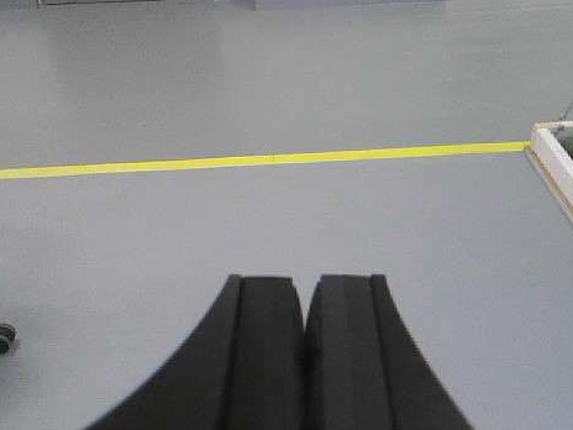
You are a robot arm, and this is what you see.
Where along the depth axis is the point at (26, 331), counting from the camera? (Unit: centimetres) 139.0cm
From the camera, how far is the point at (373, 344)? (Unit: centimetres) 10.3cm
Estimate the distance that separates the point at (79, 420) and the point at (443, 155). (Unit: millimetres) 1187mm
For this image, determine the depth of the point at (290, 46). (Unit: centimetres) 260.4cm
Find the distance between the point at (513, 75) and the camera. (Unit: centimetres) 221.7cm
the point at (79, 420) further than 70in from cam no
